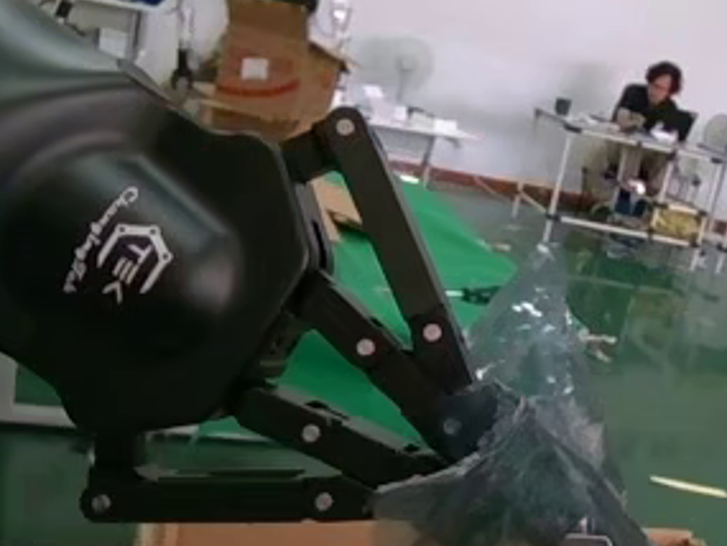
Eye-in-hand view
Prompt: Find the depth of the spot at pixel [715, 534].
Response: 247.8 cm, roughly.

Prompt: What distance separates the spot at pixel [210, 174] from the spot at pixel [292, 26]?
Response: Close to 334.1 cm.

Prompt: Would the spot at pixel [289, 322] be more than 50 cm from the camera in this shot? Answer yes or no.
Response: No

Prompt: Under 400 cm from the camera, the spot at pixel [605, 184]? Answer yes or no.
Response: No

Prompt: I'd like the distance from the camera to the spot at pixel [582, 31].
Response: Close to 600.6 cm.

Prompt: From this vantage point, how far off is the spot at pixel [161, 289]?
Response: That's 23.2 cm.

